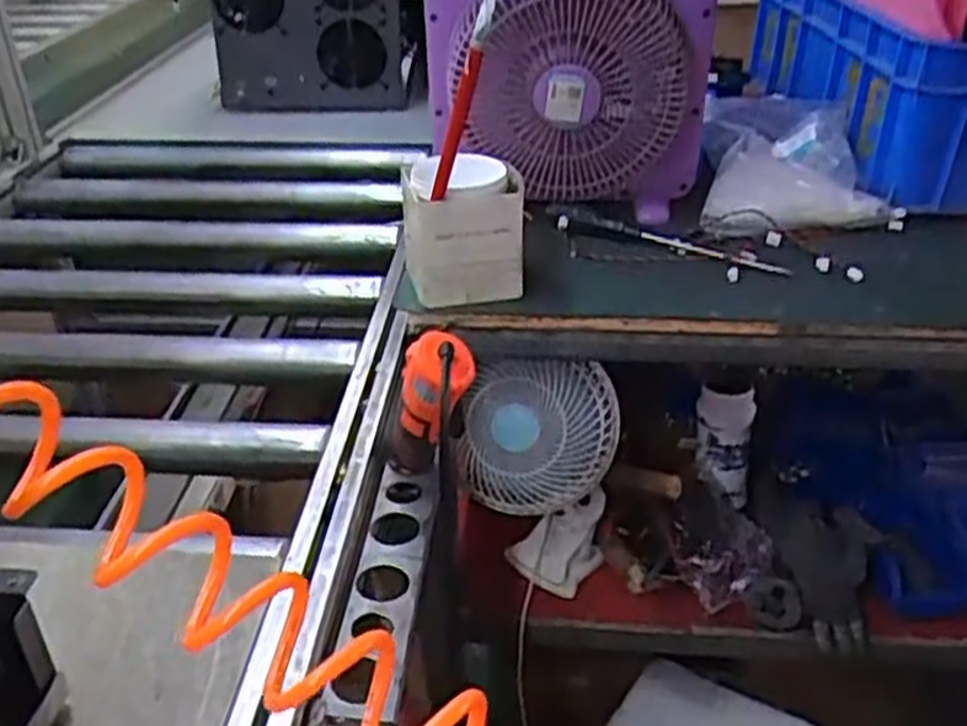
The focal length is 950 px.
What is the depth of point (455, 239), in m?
0.899
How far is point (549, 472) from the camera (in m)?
0.996
